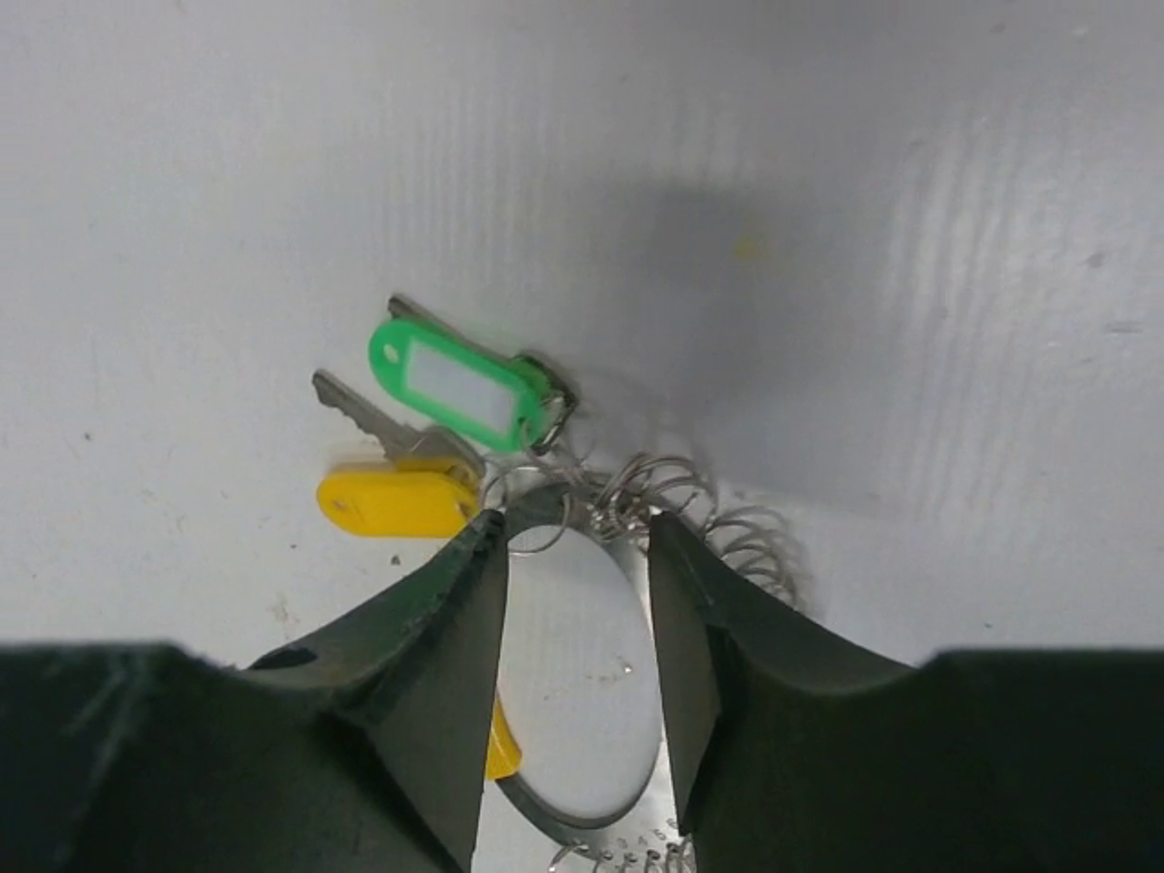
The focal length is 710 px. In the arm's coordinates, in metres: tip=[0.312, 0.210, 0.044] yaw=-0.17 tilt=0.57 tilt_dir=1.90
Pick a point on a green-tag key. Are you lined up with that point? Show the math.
Green-tag key: pixel (506, 404)
Going straight down, the gripper lands at: (611, 474)
Gap right in the image ≈ -0.025 m
Gap up in the image ≈ 0.017 m
Image right, in the arm's axes = (cos(yaw), sin(yaw)) = (cos(-0.17), sin(-0.17)) = (0.986, -0.169)
Image up, in the arm's axes = (-sin(yaw), cos(yaw)) = (0.169, 0.986)
Move = gap right * image right + gap up * image up = -0.025 * (0.986, -0.169) + 0.017 * (0.169, 0.986) = (-0.022, 0.021) m
New position = tip + move = (0.312, 0.210) + (-0.022, 0.021) = (0.290, 0.231) m
Distance to move = sqrt((-0.022)^2 + 0.021^2) = 0.030 m
Lined up (within 0.02 m)? 0.030 >= 0.02, so no
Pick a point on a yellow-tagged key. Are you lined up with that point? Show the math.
Yellow-tagged key: pixel (413, 499)
Going straight down, the gripper lands at: (611, 474)
Gap right in the image ≈ -0.053 m
Gap up in the image ≈ -0.013 m
Image right, in the arm's axes = (cos(yaw), sin(yaw)) = (cos(-0.17), sin(-0.17)) = (0.986, -0.169)
Image up, in the arm's axes = (-sin(yaw), cos(yaw)) = (0.169, 0.986)
Move = gap right * image right + gap up * image up = -0.053 * (0.986, -0.169) + (-0.013) * (0.169, 0.986) = (-0.054, -0.004) m
New position = tip + move = (0.312, 0.210) + (-0.054, -0.004) = (0.258, 0.206) m
Distance to move = sqrt((-0.054)^2 + (-0.004)^2) = 0.054 m
Lined up (within 0.02 m)? 0.054 >= 0.02, so no
